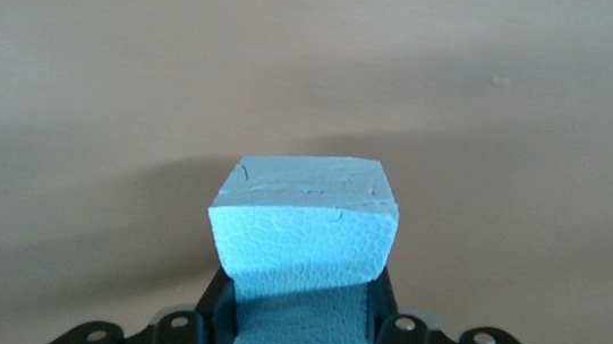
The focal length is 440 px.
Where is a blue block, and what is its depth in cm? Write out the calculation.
Pixel: (306, 224)
Opposite edges: (221, 262), (384, 265)
Size in the image = sqrt((384 - 221)^2 + (265 - 262)^2) = 163 px
True size ≈ 5.0 cm
Distance from the camera = focal length * true size / size in the image = 440 * 5.0 / 163 = 13.5 cm
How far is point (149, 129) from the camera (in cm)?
24.8
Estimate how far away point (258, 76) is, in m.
0.259
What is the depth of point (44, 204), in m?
0.240
